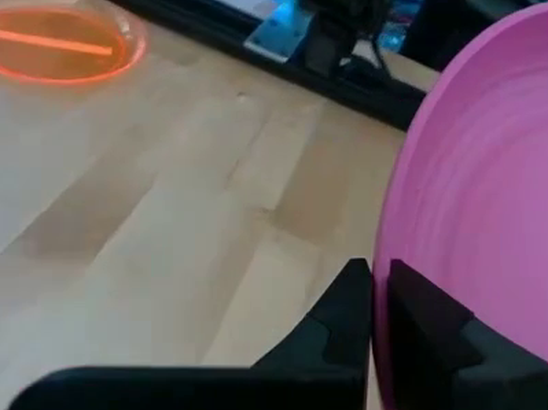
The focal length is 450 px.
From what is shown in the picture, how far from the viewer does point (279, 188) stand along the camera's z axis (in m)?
0.38

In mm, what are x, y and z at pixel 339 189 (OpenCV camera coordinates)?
(61, -14, 402)

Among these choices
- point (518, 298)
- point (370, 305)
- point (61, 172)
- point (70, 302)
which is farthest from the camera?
point (61, 172)

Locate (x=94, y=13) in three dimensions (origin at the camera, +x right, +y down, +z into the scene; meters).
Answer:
(-0.185, -0.201, 0.486)

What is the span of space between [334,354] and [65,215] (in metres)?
0.30

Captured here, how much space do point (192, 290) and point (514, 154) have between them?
0.23m

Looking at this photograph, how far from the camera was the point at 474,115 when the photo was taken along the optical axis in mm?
135

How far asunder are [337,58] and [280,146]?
0.12m

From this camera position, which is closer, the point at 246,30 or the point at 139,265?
the point at 139,265

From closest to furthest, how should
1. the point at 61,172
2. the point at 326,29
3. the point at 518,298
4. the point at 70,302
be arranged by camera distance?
the point at 518,298 → the point at 70,302 → the point at 61,172 → the point at 326,29

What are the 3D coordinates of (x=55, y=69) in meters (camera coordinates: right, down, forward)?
(-0.190, -0.120, 0.415)

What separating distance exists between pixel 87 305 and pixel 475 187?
239 mm

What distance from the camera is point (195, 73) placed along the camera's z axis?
46.3 centimetres

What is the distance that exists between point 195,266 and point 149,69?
22.9 cm

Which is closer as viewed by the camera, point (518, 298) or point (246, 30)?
point (518, 298)

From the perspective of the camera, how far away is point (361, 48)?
49.0 centimetres

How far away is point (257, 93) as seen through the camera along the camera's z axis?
1.530ft

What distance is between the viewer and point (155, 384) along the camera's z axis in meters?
0.04

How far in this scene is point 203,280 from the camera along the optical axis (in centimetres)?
31.2

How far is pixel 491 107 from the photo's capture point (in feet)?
0.45

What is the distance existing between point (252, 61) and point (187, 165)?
0.17 meters

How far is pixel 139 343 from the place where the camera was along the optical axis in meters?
0.28

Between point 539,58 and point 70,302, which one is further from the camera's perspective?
point 70,302
